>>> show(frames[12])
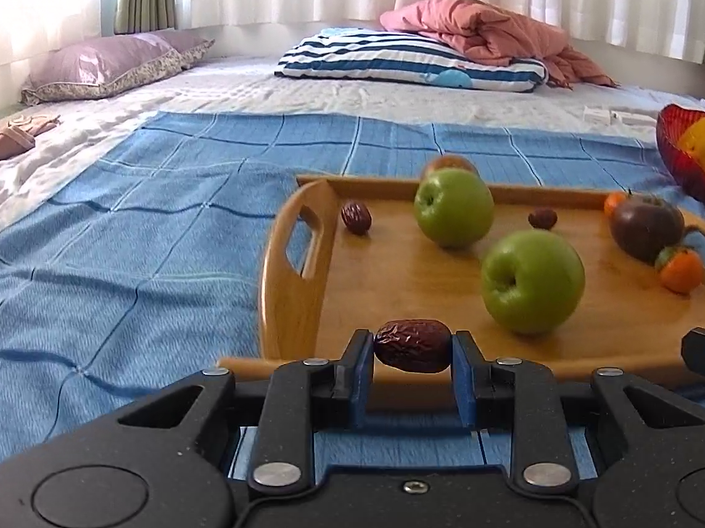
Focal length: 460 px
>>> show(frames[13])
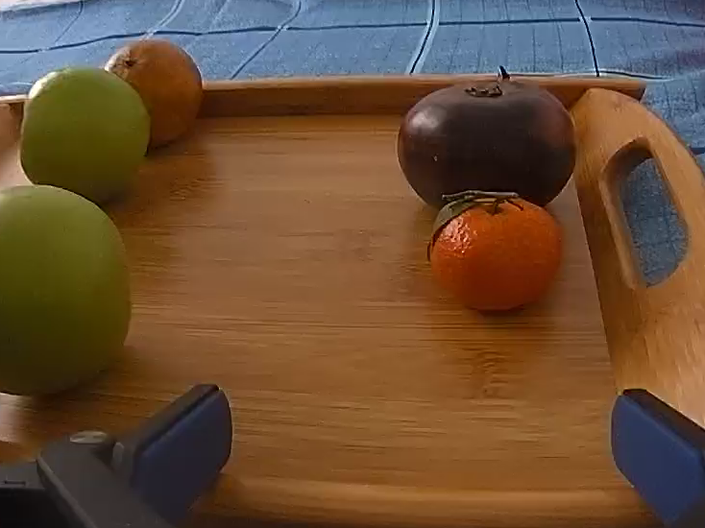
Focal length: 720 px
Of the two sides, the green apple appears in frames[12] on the right.
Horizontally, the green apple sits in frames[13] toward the left.
